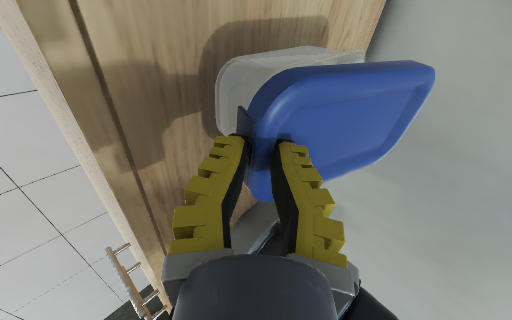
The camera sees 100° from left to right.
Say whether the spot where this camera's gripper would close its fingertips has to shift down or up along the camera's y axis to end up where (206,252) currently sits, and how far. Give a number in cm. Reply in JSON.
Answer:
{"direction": "down", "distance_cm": 2.5}

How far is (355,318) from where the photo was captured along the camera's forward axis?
0.904 ft

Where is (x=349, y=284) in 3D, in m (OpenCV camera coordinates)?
(0.029, 0.038, 0.066)

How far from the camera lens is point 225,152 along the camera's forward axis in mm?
111

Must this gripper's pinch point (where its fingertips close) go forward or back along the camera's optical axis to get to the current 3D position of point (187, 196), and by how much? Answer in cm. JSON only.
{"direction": "back", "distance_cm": 3.1}

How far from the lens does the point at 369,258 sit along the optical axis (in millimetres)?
564

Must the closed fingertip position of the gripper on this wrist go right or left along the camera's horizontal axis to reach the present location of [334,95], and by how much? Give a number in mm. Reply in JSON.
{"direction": "right", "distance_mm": 43}

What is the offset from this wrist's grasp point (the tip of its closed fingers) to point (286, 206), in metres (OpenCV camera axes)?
(0.012, 0.017, -0.025)

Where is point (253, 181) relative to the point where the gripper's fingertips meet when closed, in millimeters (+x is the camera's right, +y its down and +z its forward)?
(-4, 10, 16)

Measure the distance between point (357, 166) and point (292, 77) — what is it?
5.11 inches

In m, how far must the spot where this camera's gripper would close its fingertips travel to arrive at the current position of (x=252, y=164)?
0.009

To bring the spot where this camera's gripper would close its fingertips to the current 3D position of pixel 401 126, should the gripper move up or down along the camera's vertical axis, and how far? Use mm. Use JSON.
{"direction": "up", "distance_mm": 35}

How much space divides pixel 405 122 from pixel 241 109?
0.16 meters

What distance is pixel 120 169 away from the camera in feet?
0.51

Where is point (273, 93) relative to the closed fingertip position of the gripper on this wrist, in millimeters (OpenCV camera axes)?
(7, -38, -13)

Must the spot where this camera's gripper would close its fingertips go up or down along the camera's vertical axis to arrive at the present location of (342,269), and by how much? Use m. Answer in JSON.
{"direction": "down", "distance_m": 0.031}

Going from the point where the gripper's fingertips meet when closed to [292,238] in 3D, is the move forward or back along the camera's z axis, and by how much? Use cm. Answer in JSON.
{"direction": "back", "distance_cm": 4.2}

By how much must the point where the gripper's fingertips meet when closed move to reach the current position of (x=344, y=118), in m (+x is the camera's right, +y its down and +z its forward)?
(0.060, -0.033, 0.028)

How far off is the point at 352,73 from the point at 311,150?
0.06 meters

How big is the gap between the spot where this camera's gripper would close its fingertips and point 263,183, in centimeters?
2.5
